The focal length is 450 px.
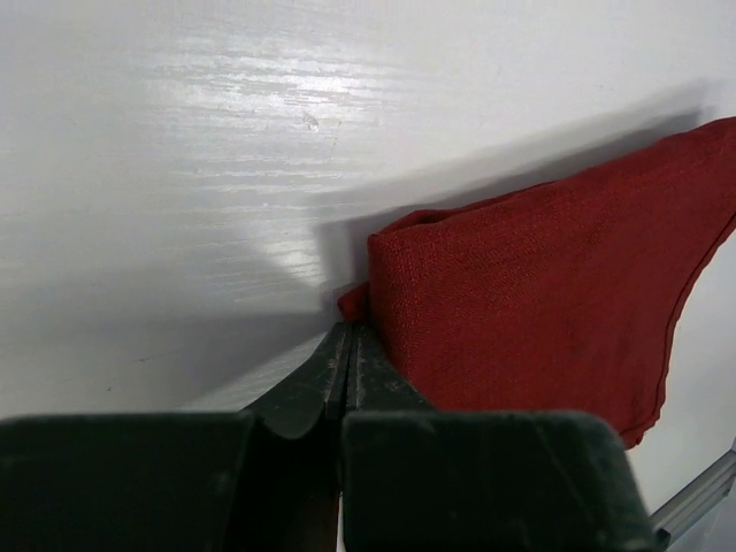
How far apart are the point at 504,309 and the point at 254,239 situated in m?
0.11

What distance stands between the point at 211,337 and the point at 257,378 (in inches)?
0.89

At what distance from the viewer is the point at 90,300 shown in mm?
112

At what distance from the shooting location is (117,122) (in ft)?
0.34

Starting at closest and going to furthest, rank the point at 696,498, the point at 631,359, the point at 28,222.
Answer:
1. the point at 28,222
2. the point at 631,359
3. the point at 696,498

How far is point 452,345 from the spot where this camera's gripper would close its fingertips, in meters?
0.04

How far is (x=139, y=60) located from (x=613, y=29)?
181 millimetres

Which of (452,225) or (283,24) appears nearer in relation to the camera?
(283,24)

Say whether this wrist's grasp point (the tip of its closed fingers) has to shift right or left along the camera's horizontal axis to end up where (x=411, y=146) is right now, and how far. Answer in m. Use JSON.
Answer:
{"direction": "right", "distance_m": 0.019}

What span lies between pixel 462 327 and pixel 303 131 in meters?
0.09

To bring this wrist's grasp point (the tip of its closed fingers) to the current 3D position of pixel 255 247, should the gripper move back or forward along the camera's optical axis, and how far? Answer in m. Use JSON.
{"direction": "back", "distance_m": 0.018}

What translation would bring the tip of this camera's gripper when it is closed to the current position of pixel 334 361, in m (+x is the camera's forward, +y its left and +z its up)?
(-0.044, 0.003, -0.002)

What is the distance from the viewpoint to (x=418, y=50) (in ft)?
0.45

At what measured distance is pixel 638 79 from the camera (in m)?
0.20

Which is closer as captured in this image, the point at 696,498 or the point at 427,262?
the point at 427,262

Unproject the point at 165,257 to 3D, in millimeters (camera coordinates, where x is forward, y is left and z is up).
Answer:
(118, 54, 7)

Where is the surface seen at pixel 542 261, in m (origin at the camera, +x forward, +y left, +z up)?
(0.186, -0.071, 0.009)

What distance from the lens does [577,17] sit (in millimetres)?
170

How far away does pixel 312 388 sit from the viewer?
0.09 m

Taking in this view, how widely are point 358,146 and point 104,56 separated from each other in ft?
0.23

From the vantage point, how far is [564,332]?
22.3cm

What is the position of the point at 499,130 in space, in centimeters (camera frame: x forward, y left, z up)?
(16.8, -4.8, 5.7)

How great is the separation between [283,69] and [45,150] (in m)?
0.06

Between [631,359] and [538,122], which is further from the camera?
[631,359]

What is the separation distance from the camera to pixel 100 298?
11.3 centimetres

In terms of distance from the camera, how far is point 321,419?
72 millimetres

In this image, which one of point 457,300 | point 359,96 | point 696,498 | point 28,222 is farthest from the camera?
point 696,498
